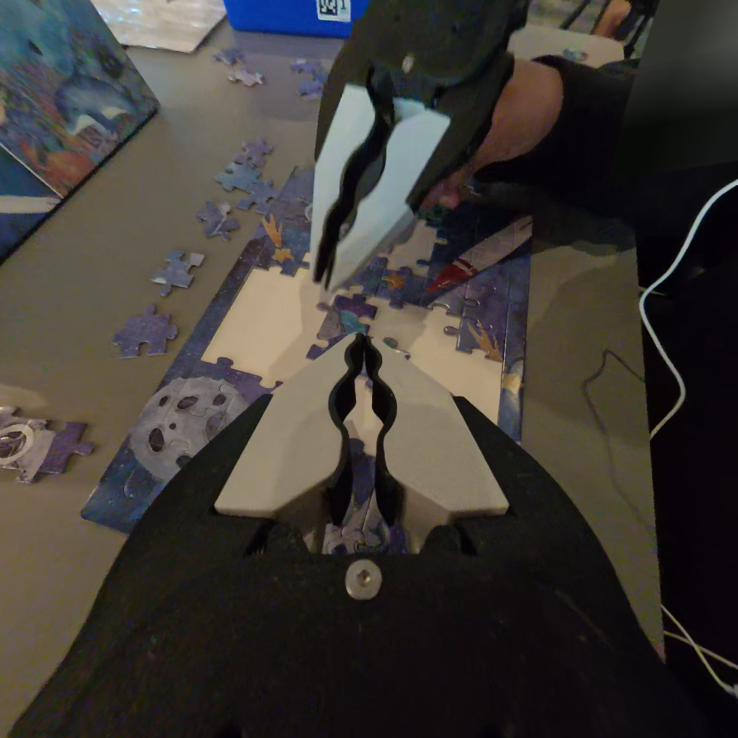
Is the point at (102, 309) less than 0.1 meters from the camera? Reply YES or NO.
NO

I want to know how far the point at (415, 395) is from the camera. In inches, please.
~3.8 inches

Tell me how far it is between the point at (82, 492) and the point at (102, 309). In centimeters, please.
~11.9 centimeters

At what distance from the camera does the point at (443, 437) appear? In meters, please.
~0.082 meters

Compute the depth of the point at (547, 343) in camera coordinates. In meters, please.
~0.212 meters

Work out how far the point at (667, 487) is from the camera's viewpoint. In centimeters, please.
~17.7 centimeters

